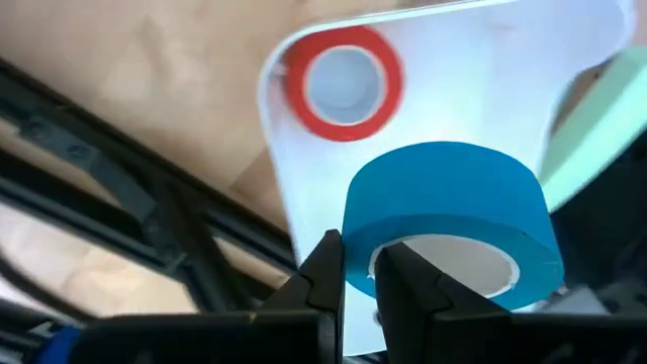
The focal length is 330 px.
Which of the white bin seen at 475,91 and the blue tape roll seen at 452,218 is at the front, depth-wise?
the blue tape roll
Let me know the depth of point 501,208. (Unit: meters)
0.081 m
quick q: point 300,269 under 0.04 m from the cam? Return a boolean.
false
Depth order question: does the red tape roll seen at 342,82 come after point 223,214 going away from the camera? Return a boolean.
false
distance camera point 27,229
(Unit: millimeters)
222 mm
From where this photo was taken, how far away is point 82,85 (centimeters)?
18.0 cm
